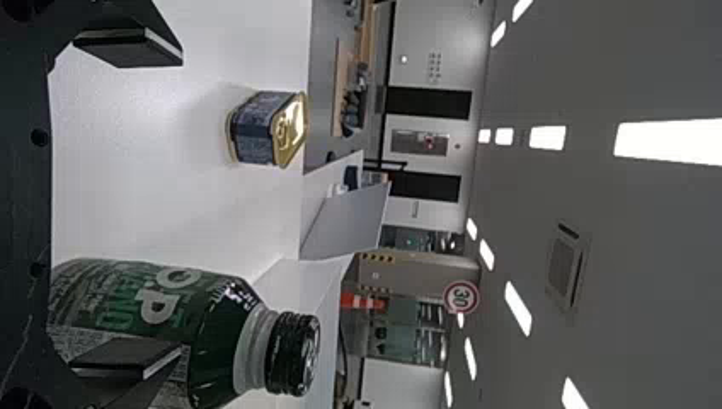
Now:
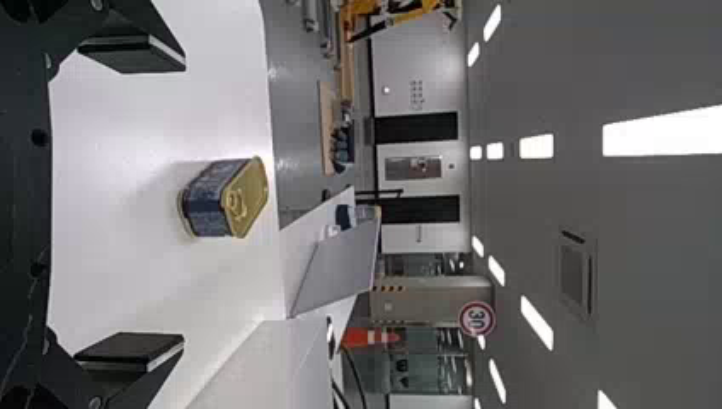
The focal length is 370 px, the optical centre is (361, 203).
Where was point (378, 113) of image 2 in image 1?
[392, 82]
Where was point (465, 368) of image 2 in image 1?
[441, 344]
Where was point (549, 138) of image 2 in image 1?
[561, 130]
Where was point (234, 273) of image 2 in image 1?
[263, 206]
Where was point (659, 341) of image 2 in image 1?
[633, 340]
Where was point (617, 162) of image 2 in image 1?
[625, 163]
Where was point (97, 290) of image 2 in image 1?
[154, 193]
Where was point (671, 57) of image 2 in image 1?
[704, 61]
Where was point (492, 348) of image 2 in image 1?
[470, 328]
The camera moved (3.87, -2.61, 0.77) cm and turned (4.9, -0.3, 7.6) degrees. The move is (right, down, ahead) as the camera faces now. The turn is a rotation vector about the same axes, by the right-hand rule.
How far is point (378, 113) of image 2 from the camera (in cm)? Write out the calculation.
Same point in image 1: (392, 82)
Lens distortion: small
Corrected for the turn = (392, 82) rotated by (-4.9, 0.3, -7.6) degrees = (379, 113)
Parallax in x = 379 - 378 = 1 px, too small to triangulate
Depth ~ 1125.1 cm
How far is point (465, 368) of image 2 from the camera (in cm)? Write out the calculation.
Same point in image 1: (441, 344)
Lens distortion: small
Corrected for the turn = (441, 344) rotated by (-4.9, 0.3, -7.6) degrees = (467, 369)
Parallax in x = 467 - 465 = 2 px, too small to triangulate
Depth ~ 1126.0 cm
